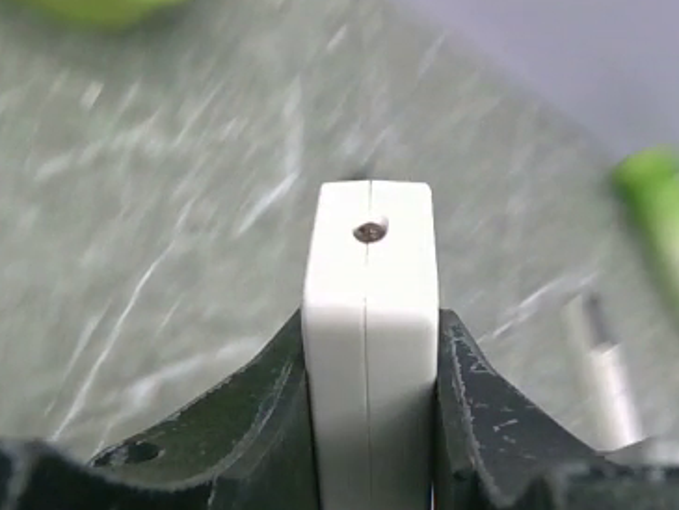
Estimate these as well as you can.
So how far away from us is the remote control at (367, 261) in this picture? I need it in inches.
Depth: 4.3 in.
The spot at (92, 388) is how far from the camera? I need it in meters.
That's 0.383 m.
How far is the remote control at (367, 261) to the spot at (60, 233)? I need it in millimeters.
I'd say 334 mm.
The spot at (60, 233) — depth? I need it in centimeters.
Roughly 40.5 cm.
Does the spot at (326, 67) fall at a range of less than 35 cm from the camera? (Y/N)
N
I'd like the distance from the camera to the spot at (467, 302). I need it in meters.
The depth is 0.605 m.
